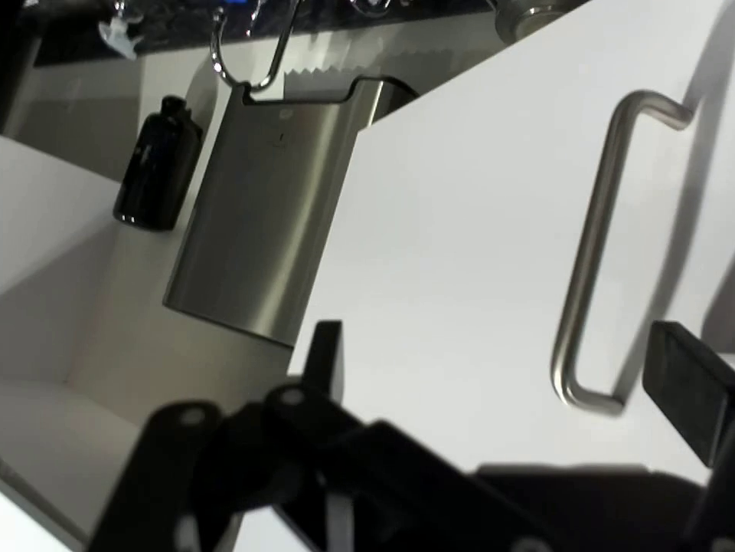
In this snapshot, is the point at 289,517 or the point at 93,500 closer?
the point at 289,517

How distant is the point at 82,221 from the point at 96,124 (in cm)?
43.3

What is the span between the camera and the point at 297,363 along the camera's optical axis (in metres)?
0.503

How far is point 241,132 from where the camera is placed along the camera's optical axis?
899 mm

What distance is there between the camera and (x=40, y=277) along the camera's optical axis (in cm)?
128.5

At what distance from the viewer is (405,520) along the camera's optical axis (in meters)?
0.079

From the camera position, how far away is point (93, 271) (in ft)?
4.513

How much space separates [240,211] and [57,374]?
0.778 metres

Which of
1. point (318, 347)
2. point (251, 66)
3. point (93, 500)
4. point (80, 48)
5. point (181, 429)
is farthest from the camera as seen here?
point (80, 48)

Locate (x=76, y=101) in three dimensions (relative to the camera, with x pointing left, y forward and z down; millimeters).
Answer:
(884, 1744, -530)

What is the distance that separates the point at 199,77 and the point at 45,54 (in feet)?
3.064

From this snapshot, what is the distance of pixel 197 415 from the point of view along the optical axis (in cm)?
10.7

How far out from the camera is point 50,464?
31.38 inches

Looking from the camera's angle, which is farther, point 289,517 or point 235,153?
point 235,153

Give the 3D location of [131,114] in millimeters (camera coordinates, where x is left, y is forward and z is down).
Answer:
(636, 1542, -435)

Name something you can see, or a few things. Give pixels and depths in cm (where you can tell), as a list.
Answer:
- door (458,268)
- black bottle (161,169): 123.4 cm
- grey metal box (260,215): 82.1 cm

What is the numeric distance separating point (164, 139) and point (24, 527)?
841mm

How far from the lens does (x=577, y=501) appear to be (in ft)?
0.287
